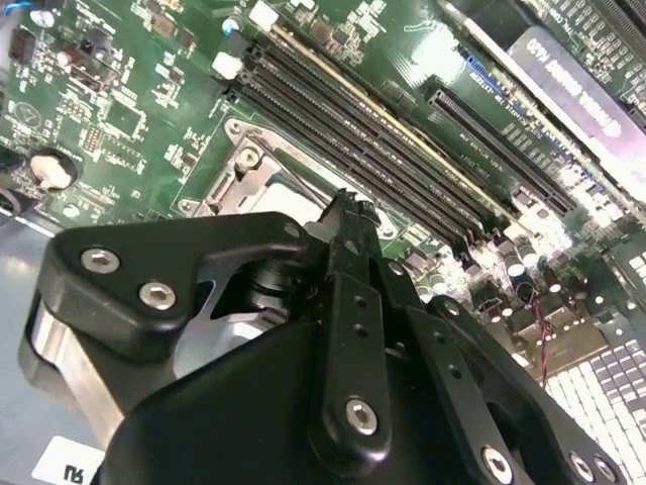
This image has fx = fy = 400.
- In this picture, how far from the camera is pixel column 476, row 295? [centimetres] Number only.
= 23.4
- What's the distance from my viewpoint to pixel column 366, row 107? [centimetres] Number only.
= 17.1
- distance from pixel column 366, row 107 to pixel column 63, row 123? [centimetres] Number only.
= 14.7
